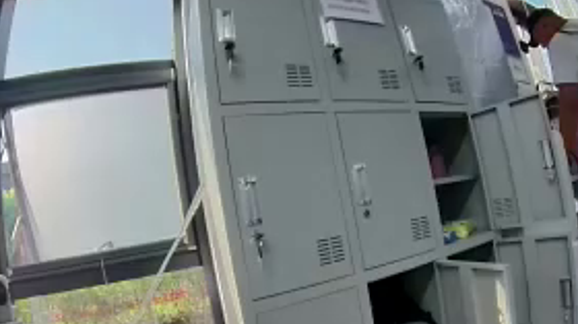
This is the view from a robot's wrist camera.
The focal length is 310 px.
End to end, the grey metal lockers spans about 42cm.
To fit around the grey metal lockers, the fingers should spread 25cm.
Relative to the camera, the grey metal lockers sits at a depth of 75cm.
